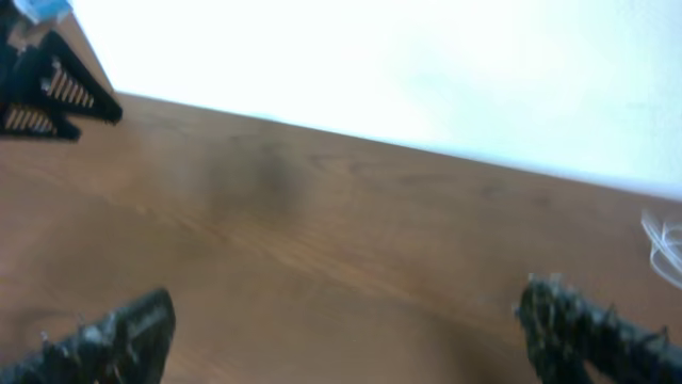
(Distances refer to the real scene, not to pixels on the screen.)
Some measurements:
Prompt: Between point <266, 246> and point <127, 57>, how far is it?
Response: Around 70.2 cm, point to point.

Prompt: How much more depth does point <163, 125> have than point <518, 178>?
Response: 20.4 cm, approximately.

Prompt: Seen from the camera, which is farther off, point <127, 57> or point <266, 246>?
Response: The farther one is point <127, 57>.

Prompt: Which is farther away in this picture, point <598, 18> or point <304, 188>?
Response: That's point <304, 188>.

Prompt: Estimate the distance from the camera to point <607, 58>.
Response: That's 49.2 cm.

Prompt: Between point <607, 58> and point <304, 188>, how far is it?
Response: Looks like 50.8 cm.

